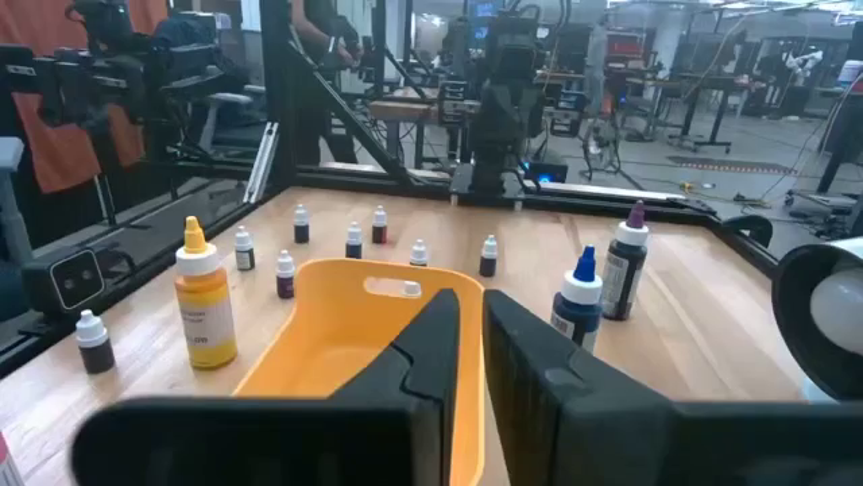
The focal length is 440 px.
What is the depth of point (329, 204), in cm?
70.8
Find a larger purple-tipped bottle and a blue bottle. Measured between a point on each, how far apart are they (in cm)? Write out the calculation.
Larger purple-tipped bottle: pixel (627, 250), depth ≈ 41.3 cm
Blue bottle: pixel (576, 311), depth ≈ 30.9 cm
Difference across the image ≈ 9.3 cm
Depth difference = 41.3 − 30.9 = 10.4 cm
Total distance = √(difference across the image² + depth difference²) = √(9.3² + 10.4²) = 14.0 cm
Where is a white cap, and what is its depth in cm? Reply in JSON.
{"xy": [91, 332], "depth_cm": 31.7}
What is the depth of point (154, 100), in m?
0.718
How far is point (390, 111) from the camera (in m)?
2.010
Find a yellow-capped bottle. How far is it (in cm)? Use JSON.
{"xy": [202, 276], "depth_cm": 31.0}
